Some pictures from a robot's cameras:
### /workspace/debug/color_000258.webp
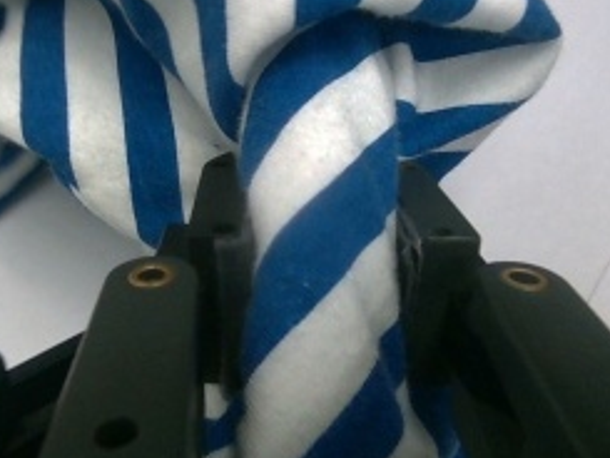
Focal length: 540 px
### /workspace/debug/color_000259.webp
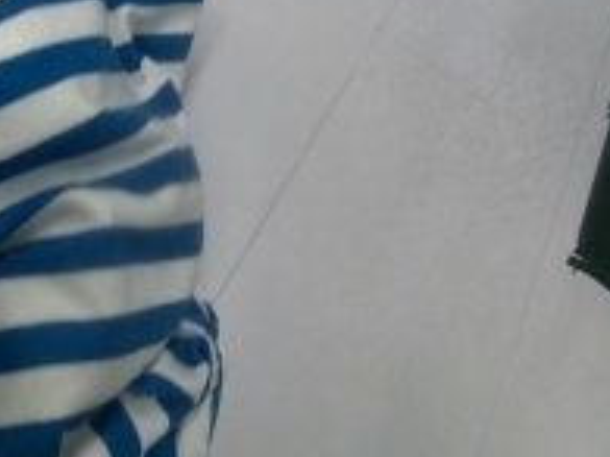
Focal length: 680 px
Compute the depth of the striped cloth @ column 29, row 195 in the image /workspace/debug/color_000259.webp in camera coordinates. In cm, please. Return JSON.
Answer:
{"result_cm": 13.6}
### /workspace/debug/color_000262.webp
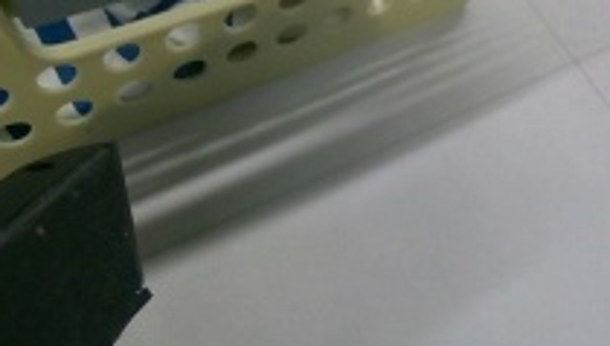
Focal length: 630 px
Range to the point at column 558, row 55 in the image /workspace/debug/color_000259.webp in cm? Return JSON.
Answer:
{"result_cm": 30.7}
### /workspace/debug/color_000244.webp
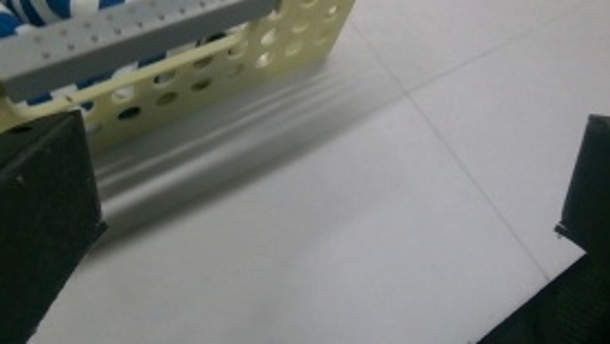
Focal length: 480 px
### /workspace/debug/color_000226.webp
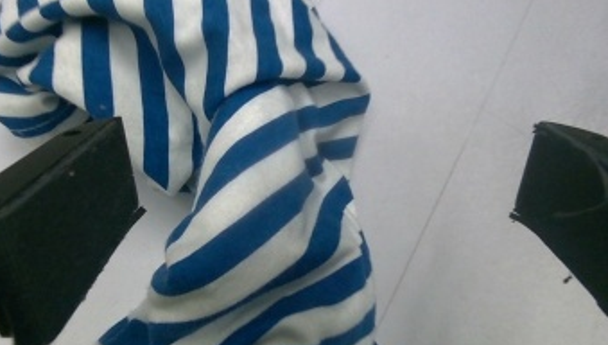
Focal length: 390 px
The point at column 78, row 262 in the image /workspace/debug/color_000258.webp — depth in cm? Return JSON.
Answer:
{"result_cm": 14.9}
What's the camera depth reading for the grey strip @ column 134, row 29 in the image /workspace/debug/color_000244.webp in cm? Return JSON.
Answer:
{"result_cm": 12.2}
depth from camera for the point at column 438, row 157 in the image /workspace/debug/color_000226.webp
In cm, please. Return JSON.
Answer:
{"result_cm": 20.1}
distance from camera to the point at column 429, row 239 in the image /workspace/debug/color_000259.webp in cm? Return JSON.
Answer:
{"result_cm": 24.2}
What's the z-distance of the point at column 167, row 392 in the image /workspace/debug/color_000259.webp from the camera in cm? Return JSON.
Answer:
{"result_cm": 16.0}
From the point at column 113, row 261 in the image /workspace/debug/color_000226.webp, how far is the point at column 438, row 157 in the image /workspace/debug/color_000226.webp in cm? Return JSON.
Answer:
{"result_cm": 15.9}
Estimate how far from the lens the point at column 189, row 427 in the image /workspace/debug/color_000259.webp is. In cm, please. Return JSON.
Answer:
{"result_cm": 17.3}
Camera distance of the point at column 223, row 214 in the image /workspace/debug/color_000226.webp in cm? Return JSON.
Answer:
{"result_cm": 9.8}
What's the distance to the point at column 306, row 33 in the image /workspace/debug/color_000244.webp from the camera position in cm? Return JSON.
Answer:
{"result_cm": 20.1}
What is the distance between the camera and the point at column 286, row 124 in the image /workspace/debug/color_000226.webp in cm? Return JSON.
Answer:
{"result_cm": 12.5}
